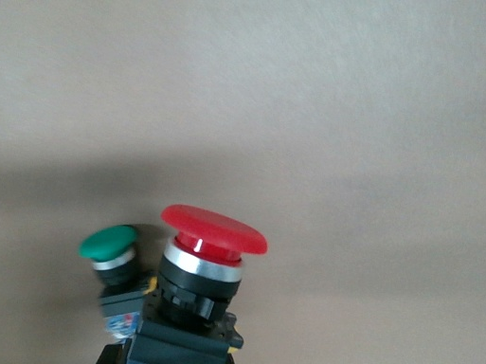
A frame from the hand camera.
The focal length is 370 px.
If the red button at column 210, row 236 were moved slightly rightward in the frame, would it get farther from the green-capped button at column 105, row 245 in the image?
Answer: Yes.
If you listed the objects in the order a Hebrew reader scans a line, which comes last, the red button at column 210, row 236 or the green-capped button at column 105, row 245?
Answer: The green-capped button.
With equal real widths, which would appear narrower in the image: the red button at column 210, row 236 or the green-capped button at column 105, row 245?
Answer: The green-capped button.
